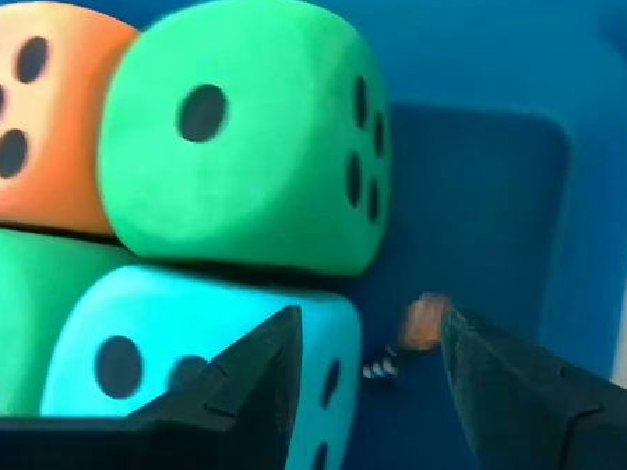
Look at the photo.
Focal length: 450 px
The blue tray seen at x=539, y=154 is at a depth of 172 mm.
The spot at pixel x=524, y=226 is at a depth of 171 mm.
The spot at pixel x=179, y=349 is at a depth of 121 mm.
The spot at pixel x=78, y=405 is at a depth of 128 mm.
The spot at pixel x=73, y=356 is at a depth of 131 mm.
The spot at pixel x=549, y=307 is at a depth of 163 mm.
